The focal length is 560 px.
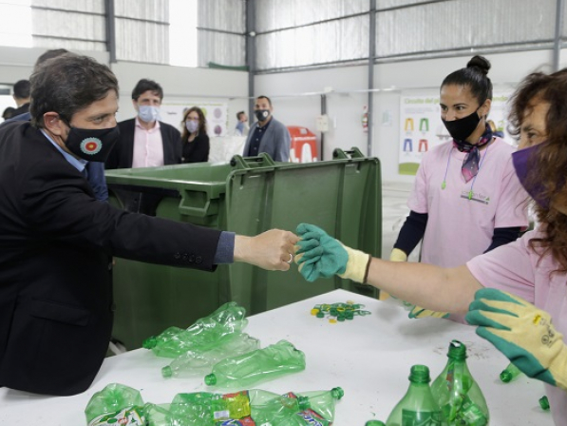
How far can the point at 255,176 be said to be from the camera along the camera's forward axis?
2.97 metres

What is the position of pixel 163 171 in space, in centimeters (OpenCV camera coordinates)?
(-82, -28, 382)

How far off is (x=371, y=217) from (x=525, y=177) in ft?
8.70

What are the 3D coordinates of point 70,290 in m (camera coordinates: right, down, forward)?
(-0.60, 0.22, 1.54)

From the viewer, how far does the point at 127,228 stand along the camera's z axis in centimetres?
154

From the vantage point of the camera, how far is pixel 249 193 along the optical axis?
9.69 feet

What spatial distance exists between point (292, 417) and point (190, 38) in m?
14.2

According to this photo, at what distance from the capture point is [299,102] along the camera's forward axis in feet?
47.8

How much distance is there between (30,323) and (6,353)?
0.11 meters

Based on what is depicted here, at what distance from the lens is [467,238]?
234cm

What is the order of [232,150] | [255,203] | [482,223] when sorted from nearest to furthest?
[482,223] → [255,203] → [232,150]

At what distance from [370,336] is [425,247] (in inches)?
30.4

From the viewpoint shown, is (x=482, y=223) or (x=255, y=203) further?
(x=255, y=203)

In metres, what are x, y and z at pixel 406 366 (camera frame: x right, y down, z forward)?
(0.37, 0.46, 1.69)

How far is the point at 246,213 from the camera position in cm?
295

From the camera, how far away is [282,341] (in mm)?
1773

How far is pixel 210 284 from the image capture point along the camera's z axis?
2.92m

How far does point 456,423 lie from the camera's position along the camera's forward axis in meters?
1.12

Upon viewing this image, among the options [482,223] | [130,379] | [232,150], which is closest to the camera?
[130,379]

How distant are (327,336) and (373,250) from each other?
2.07 m

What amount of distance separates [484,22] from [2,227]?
1132 centimetres

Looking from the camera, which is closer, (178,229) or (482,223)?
(178,229)
